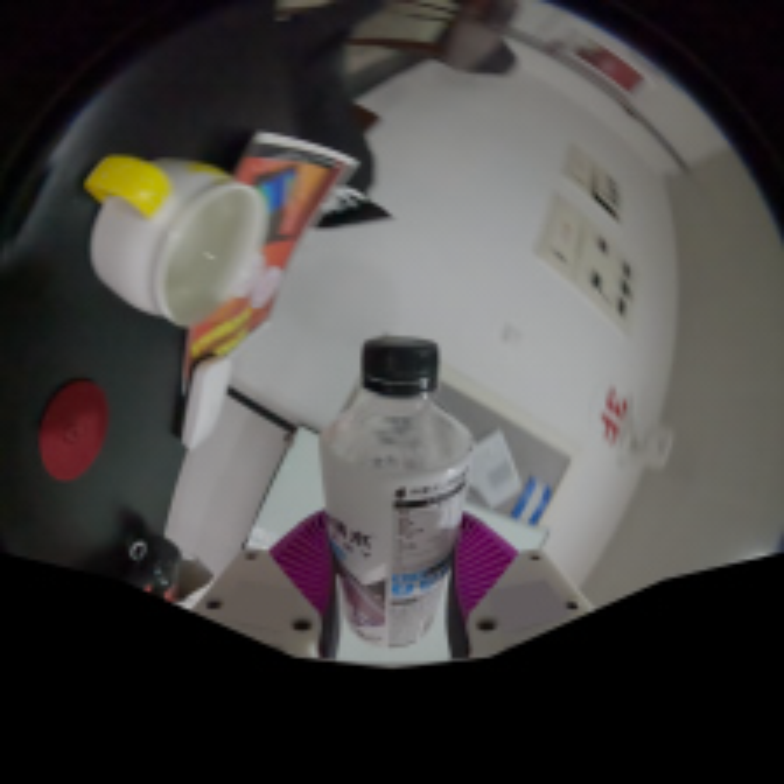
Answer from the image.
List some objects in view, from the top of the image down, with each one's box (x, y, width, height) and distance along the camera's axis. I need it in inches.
- colorful book: [182, 133, 175, 259], 10.7 in
- white power outlet: [578, 220, 59, 112], 50.8 in

